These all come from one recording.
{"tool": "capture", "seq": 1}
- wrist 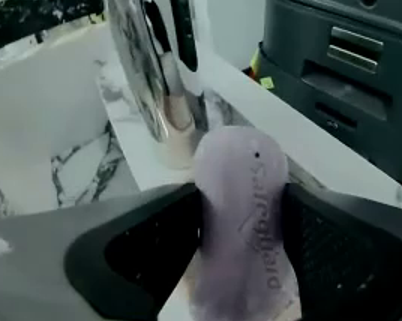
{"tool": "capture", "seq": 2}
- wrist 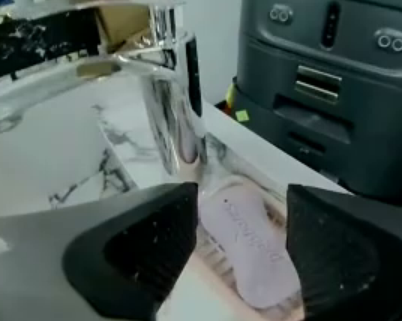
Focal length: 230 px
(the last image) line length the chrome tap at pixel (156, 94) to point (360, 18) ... 36.6 cm
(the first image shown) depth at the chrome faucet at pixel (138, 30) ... 9.3 cm
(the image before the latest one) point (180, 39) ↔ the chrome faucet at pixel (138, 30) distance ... 2.1 cm
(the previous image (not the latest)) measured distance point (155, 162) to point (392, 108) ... 40.8 cm
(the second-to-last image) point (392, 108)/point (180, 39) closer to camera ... Point (180, 39)
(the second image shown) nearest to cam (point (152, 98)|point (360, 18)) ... Point (152, 98)
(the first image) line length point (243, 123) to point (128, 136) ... 10.7 cm
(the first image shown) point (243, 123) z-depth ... 14.7 cm
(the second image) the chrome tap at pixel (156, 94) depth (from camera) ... 14.9 cm
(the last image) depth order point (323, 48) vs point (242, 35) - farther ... Point (242, 35)
